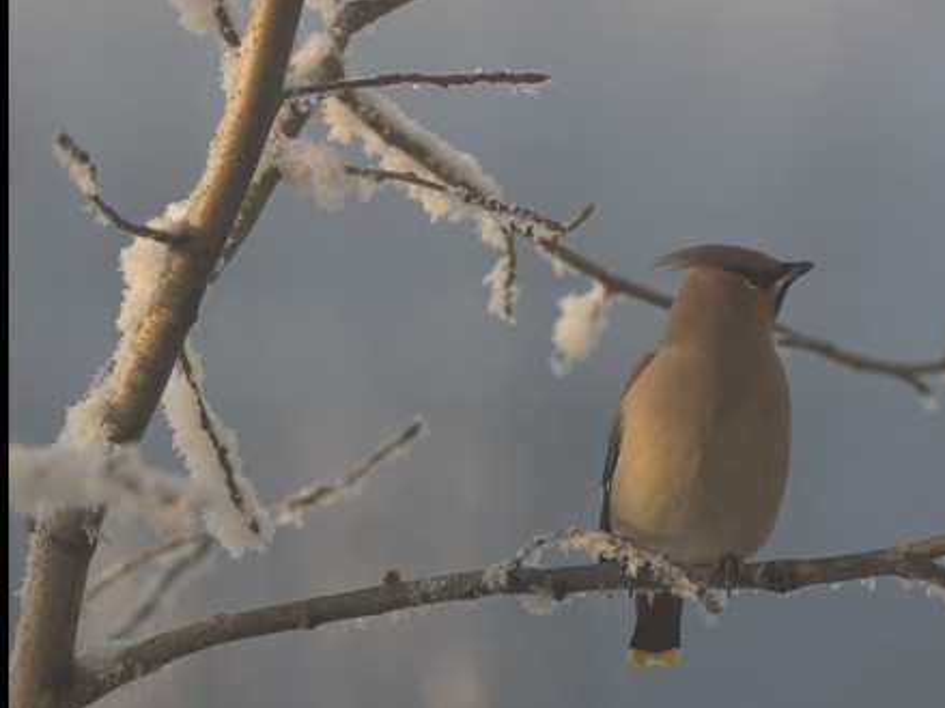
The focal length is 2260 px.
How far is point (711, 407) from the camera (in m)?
1.172
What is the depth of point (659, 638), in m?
1.361
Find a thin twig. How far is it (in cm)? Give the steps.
Position in the image: (276, 513)
Opposite edges: (87, 595), (422, 431)
Size in the image = sqrt((422 - 87)^2 + (595 - 431)^2) = 373 px
Actual size: about 16.6 cm
Depth = focal length * actual size / size in the image = 2260 * 16.6 / 373 = 100.6 cm
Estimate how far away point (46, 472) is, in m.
0.635
